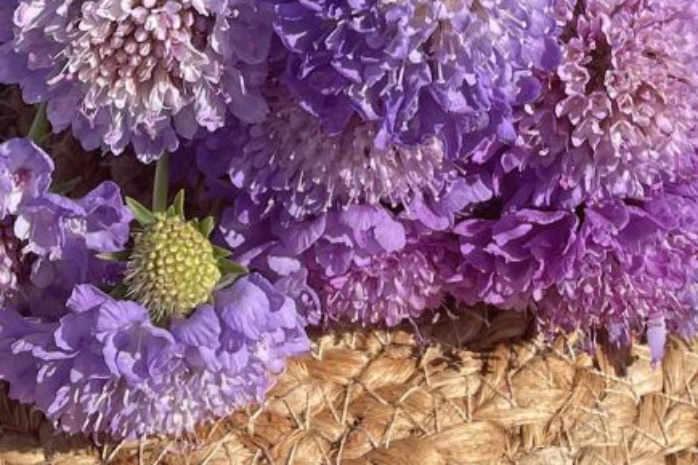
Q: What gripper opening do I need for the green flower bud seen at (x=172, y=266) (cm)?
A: 1.7 centimeters
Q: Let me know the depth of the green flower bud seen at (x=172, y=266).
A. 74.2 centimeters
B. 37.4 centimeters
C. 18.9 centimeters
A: B. 37.4 centimeters
